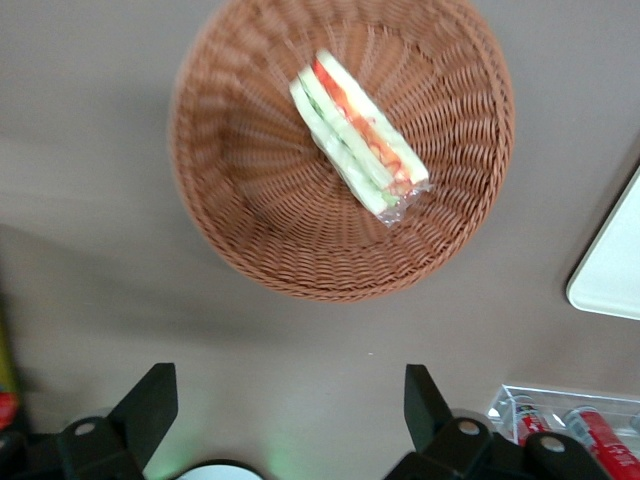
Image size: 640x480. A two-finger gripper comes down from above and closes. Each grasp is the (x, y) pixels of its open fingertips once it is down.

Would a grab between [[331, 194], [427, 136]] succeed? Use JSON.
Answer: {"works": true}

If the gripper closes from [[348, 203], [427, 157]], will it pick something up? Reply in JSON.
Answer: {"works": true}

